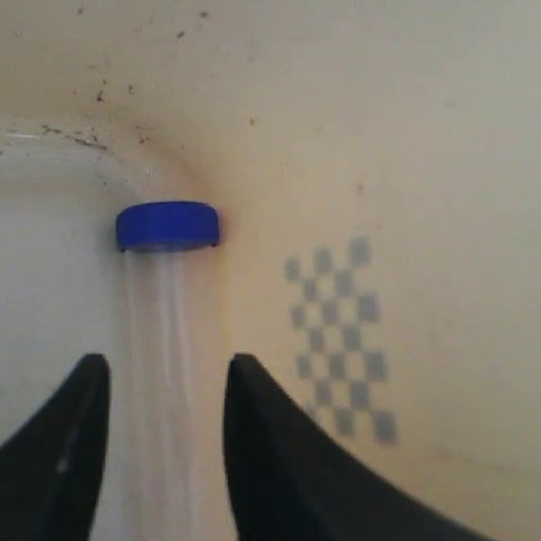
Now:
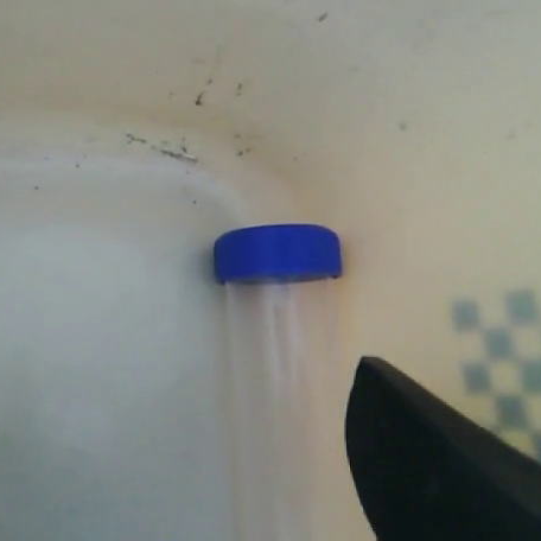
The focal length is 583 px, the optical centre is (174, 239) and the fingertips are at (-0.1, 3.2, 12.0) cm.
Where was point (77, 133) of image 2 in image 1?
[0, 125]
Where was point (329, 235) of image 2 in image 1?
[208, 210]
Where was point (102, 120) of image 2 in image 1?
[20, 114]
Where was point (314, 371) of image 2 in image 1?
[196, 325]
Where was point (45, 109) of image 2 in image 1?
out of view
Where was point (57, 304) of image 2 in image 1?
out of view
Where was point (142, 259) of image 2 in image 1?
[57, 232]
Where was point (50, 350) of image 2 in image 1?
out of view
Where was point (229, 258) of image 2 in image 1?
[126, 229]
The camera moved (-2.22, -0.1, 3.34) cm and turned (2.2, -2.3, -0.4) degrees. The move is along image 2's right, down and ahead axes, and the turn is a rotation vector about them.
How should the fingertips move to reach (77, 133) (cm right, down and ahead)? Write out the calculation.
In image 1: (0, 125)
Lens distortion: small
Corrected for the turn = (0, 125) rotated by (-2.2, 2.3, 0.4) degrees = (27, 148)
Parallax in x = 27 - 77 = -50 px
Pixels from centre = 27 - 174 = -147 px
Depth = (focal length * move right - pixels from centre * move ahead) / parallax = (583 * (-2.22) - (-147) * 3.34) / (-50) = (-1294.26 - (-490.98)) / (-50) = -803.28 / (-50) = 16.1 cm
Right of the camera = (x - centre x) * depth / focal length = (77 - 174) * 16.1 / 583 = -2.7 cm
Down from the camera = (y - centre y) * depth / focal length = (133 - 239) * 16.1 / 583 = -2.9 cm
Offset = (right, down, depth) - fingertips = (-2.7, -2.9, 16.1) - (-0.1, 3.2, 12.0) = (-2.6, -6.1, 4.1) cm
Would closing now pinch that exact spot? no
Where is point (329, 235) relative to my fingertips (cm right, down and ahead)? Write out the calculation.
In image 1: (208, 210)
Lens distortion: small
Corrected for the turn = (208, 210) rotated by (-2.2, 2.3, 0.4) degrees = (232, 233)
Parallax in x = 232 - 329 = -97 px
Pixels from centre = 232 - 174 = 58 px
Depth = (focal length * move right - pixels from centre * move ahead) / parallax = (583 * (-2.22) - 58 * 3.34) / (-97) = (-1294.26 - 193.72) / (-97) = -1487.98 / (-97) = 15.3 cm
Right of the camera = (x - centre x) * depth / focal length = (329 - 174) * 15.3 / 583 = 4.1 cm
Down from the camera = (y - centre y) * depth / focal length = (235 - 239) * 15.3 / 583 = -0.1 cm
Offset = (right, down, depth) - fingertips = (4.1, -0.1, 15.3) - (-0.1, 3.2, 12.0) = (4.2, -3.3, 3.3) cm
Would closing now pinch that exact spot? no
